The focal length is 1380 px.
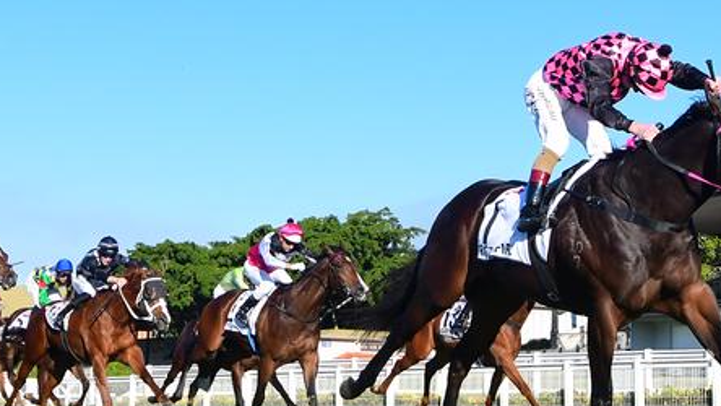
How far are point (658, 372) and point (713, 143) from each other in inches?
598

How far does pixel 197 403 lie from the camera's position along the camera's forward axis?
98.4 ft

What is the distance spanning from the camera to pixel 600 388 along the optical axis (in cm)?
980

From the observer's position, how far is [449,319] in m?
20.5

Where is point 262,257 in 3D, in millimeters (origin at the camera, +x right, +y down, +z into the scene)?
(-1472, 816, 20782)

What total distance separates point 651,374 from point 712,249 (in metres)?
52.9

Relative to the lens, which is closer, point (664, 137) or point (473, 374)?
point (664, 137)

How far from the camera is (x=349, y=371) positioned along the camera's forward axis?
28657 mm

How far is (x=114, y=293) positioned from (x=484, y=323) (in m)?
9.29

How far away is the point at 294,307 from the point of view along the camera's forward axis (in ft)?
61.6

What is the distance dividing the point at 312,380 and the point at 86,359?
153 inches

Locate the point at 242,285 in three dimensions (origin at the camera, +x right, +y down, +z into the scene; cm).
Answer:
(-215, 150, 2536)

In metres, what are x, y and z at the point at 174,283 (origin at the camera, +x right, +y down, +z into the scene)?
(-10.53, 4.55, 78.63)

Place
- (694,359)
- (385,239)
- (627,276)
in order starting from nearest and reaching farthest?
1. (627,276)
2. (694,359)
3. (385,239)

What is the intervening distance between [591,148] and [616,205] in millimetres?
1086

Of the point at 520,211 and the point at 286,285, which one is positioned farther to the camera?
the point at 286,285

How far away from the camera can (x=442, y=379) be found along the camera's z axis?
1067 inches

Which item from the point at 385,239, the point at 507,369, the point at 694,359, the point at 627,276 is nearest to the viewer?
the point at 627,276

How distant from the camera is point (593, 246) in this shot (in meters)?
9.79

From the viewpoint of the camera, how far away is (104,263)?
839 inches

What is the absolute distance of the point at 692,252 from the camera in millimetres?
9675

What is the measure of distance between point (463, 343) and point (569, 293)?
168 cm
